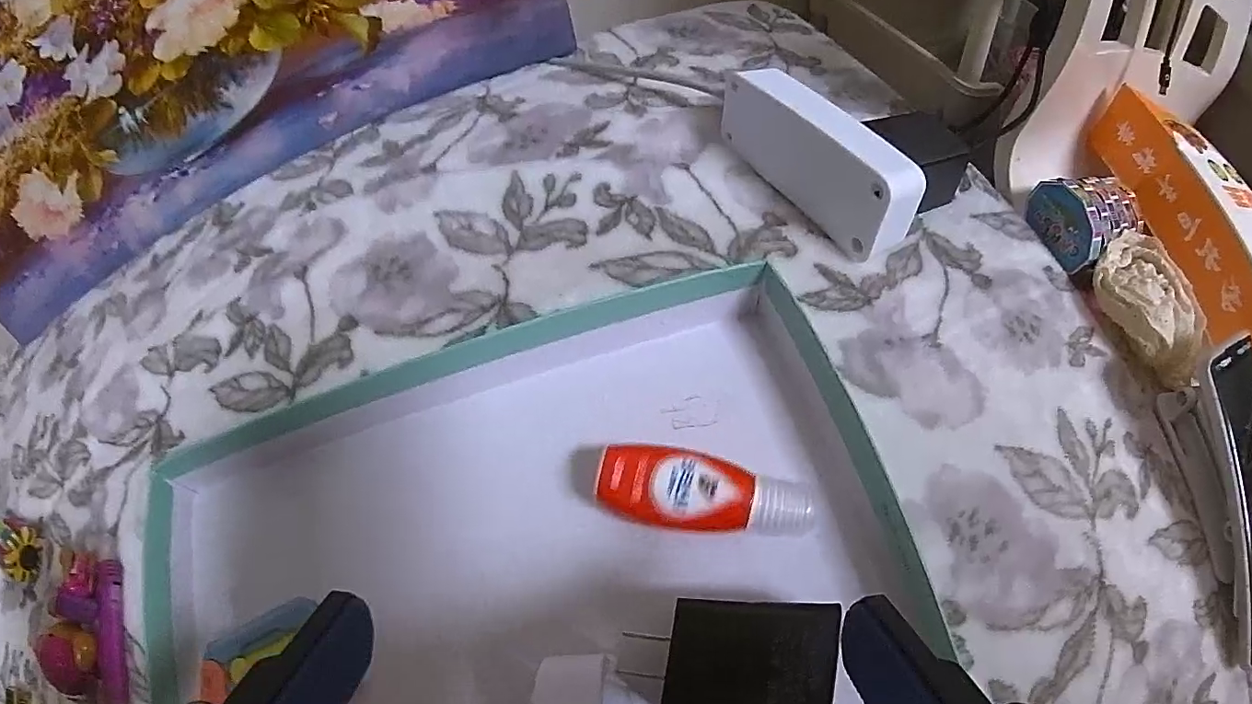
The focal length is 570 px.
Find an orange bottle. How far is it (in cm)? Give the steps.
Position in the image: (661, 486)
Edge pixels: (596, 476), (814, 509)
Size in pixels = sqrt((814 - 596)**2 + (509 - 476)**2) = 220 px
Real size ~ 7.4 cm
Depth = focal length * real size / size in pixels = 570 * 7.4 / 220 = 19.2 cm
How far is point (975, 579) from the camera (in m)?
0.172
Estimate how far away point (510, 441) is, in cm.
21.6
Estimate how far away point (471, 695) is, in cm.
17.7
